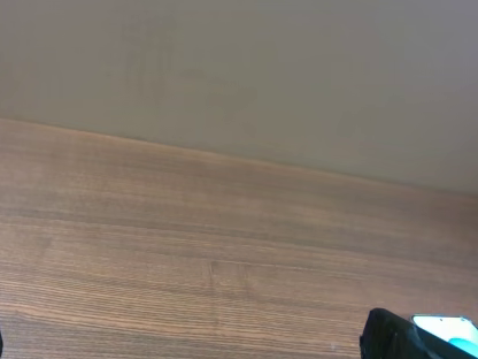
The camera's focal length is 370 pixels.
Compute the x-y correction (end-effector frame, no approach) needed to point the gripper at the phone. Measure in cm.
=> right: 26.3, then down: 20.2
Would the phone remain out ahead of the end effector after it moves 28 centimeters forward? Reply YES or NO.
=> NO
